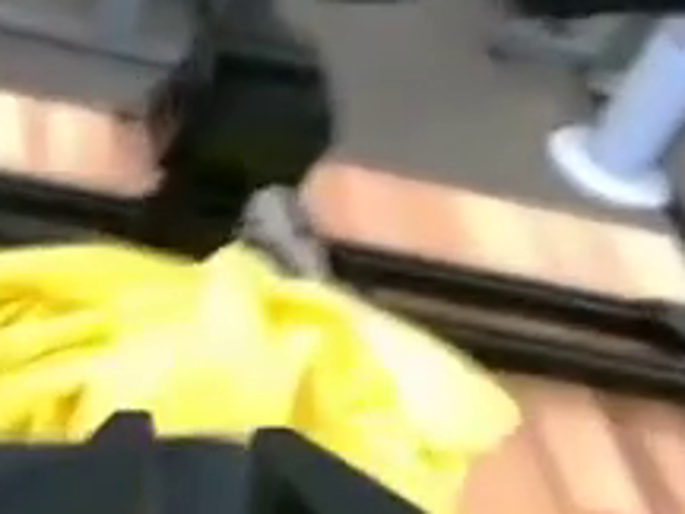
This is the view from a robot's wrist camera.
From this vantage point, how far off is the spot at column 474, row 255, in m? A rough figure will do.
0.74 metres
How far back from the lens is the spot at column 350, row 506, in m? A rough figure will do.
0.08 metres
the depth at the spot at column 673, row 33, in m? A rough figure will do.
2.46 metres
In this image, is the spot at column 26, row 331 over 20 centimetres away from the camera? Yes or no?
yes
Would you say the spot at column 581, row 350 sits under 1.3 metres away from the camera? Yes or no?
yes
